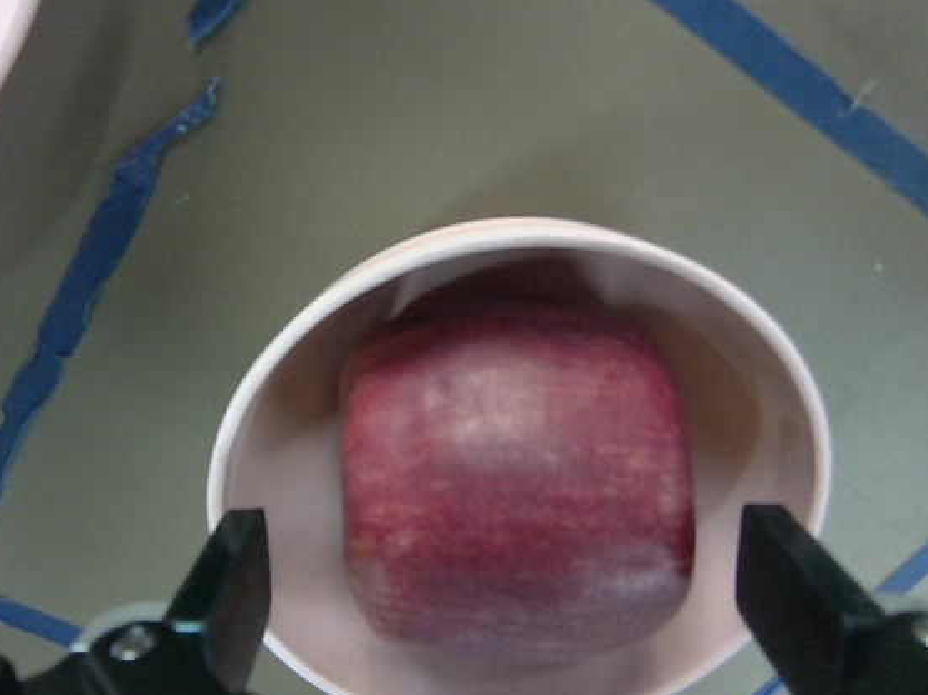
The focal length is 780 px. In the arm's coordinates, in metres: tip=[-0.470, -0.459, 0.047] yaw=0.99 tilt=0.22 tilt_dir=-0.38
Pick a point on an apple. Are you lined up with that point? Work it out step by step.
Apple: at (517, 456)
Going straight down, the gripper lands at: (499, 530)
Gap right in the picture ~ 0.001 m
Gap up in the picture ~ 0.028 m
Picture right, in the arm's axes = (cos(yaw), sin(yaw)) = (cos(0.99), sin(0.99)) = (0.549, 0.836)
Picture up, in the arm's axes = (-sin(yaw), cos(yaw)) = (-0.836, 0.549)
Move = gap right * picture right + gap up * picture up = 0.001 * (0.549, 0.836) + 0.028 * (-0.836, 0.549) = (-0.023, 0.016) m
New position = tip + move = (-0.470, -0.459) + (-0.023, 0.016) = (-0.493, -0.443) m
Distance to move = sqrt((-0.023)**2 + 0.016**2) = 0.028 m
Lined up (within 0.02 m)? 0.028 >= 0.02, so no
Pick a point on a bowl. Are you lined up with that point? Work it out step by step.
Bowl: at (758, 435)
Going straight down, the gripper lands at: (499, 530)
Gap right in the picture ~ 0.052 m
Gap up in the picture ~ 0.017 m
Picture right, in the arm's axes = (cos(yaw), sin(yaw)) = (cos(0.99), sin(0.99)) = (0.549, 0.836)
Picture up, in the arm's axes = (-sin(yaw), cos(yaw)) = (-0.836, 0.549)
Move = gap right * picture right + gap up * picture up = 0.052 * (0.549, 0.836) + 0.017 * (-0.836, 0.549) = (0.014, 0.053) m
New position = tip + move = (-0.470, -0.459) + (0.014, 0.053) = (-0.456, -0.406) m
Distance to move = sqrt(0.014**2 + 0.053**2) = 0.055 m
Lined up (within 0.02 m)? 0.055 >= 0.02, so no
